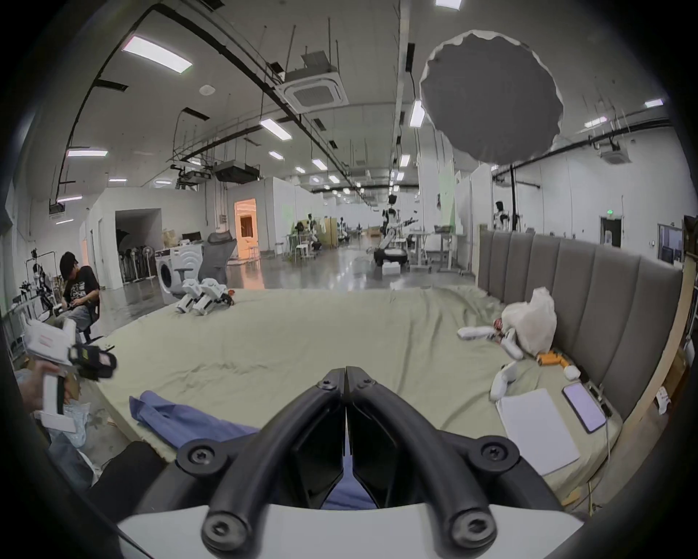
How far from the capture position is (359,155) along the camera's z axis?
7302 millimetres

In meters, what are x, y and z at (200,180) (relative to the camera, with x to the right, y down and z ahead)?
(-5.603, -3.735, 5.878)

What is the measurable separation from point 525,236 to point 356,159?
27.007 ft

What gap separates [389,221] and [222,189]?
22.009 ft

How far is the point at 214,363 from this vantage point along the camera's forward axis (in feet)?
1.725

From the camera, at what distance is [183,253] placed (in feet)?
7.319

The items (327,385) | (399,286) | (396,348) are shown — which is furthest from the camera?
(399,286)

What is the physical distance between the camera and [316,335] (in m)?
0.717

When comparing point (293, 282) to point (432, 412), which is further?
point (293, 282)

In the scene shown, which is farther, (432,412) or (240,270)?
(240,270)

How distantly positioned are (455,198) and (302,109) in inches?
134.63

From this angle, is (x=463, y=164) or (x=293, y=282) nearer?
(x=293, y=282)

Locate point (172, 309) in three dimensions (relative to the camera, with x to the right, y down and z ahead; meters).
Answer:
(-1.111, 0.184, 0.976)

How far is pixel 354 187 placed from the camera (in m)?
7.145

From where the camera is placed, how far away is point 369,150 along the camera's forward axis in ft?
23.379

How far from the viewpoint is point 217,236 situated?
7.165 ft

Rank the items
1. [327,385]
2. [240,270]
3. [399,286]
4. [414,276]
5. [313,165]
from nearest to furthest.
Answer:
1. [327,385]
2. [399,286]
3. [414,276]
4. [240,270]
5. [313,165]

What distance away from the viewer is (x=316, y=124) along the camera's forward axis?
612.6 cm

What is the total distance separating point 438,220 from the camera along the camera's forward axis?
538.4 cm

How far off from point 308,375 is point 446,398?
34.7 centimetres

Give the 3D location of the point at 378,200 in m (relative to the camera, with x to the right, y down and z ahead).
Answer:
(1.079, -2.932, 7.249)

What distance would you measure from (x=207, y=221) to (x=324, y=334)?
8.203 m

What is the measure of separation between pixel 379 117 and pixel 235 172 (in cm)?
527.9
